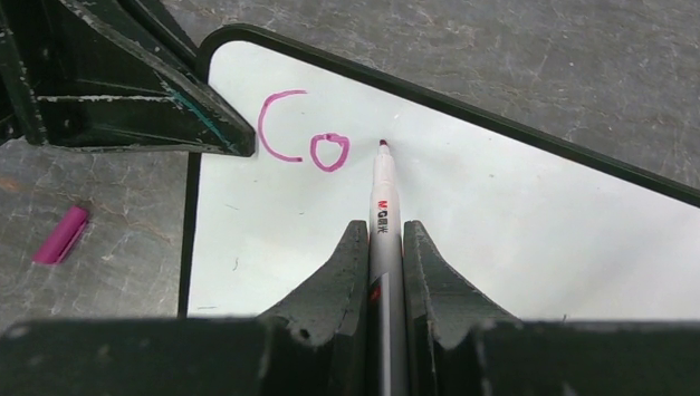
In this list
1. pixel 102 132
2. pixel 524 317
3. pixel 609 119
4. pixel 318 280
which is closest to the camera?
pixel 318 280

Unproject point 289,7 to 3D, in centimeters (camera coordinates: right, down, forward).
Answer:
(-4.8, -15.4, 38.8)

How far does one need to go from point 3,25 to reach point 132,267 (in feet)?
0.661

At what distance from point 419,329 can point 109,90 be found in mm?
170

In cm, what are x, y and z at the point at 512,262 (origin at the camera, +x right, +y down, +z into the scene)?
(7.4, 2.9, 21.4)

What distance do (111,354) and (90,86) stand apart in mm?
191

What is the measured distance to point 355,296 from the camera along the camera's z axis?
3.55 inches

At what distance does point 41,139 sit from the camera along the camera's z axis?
19.8 cm

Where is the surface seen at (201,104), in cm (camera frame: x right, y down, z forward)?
(-5.8, -3.7, 19.4)

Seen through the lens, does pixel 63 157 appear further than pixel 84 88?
Yes

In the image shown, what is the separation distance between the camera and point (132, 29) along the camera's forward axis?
0.182 m

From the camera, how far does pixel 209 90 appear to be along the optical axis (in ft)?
0.642

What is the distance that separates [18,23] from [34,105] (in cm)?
3.0

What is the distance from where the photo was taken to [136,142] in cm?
20.7

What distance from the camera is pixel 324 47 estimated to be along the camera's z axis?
38.1 cm

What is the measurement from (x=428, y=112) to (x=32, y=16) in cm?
14.6

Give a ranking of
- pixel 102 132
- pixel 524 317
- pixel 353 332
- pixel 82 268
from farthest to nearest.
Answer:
pixel 82 268 → pixel 524 317 → pixel 102 132 → pixel 353 332

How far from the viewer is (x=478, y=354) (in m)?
0.040

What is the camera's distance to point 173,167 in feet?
1.170

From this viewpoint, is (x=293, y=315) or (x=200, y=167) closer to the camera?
(x=293, y=315)

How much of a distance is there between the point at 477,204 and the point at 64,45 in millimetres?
173

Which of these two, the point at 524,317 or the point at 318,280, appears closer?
the point at 318,280

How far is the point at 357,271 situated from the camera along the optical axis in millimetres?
103
